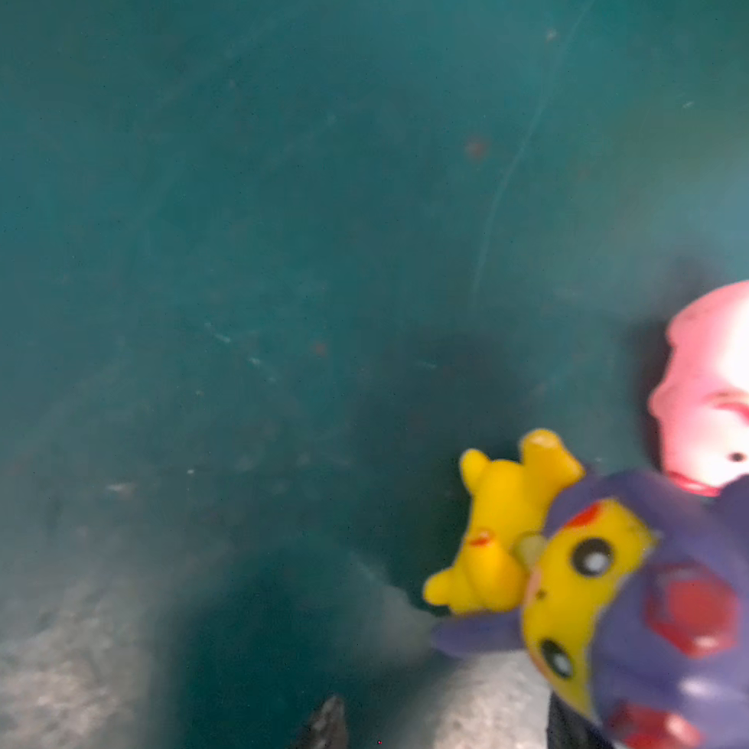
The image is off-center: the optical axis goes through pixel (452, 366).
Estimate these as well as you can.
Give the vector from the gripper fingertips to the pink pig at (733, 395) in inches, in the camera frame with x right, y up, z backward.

(2.4, 2.2, -0.5)

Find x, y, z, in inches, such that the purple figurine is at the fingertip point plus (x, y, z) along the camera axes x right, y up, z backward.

(1.1, 1.3, 1.3)

